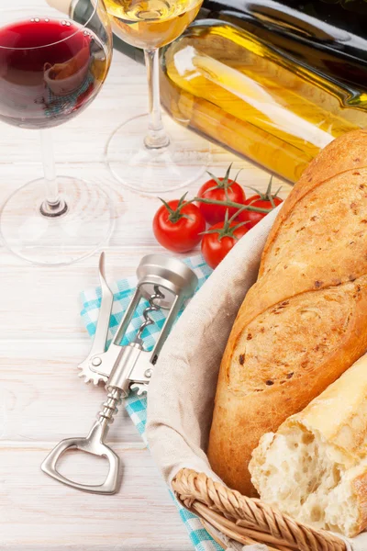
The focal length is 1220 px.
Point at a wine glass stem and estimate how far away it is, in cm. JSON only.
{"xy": [154, 103], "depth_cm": 88.7}
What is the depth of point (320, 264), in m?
0.713
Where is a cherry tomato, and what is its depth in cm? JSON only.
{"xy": [220, 195], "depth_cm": 85.4}
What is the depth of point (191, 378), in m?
0.719
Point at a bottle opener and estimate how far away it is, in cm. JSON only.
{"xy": [124, 359], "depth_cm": 76.6}
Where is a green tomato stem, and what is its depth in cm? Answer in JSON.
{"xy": [231, 205], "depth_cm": 82.1}
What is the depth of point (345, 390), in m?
0.666
